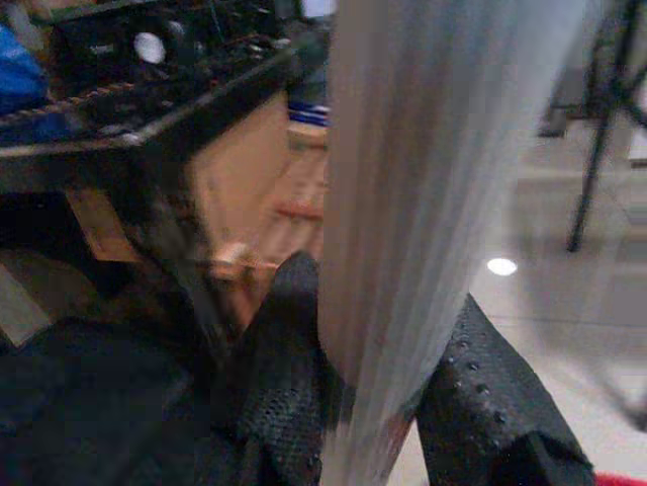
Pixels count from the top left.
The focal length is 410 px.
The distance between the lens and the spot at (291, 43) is 912 millimeters.
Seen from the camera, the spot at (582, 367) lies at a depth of 894 millimeters.
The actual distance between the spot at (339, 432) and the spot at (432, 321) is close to 29 millimeters.
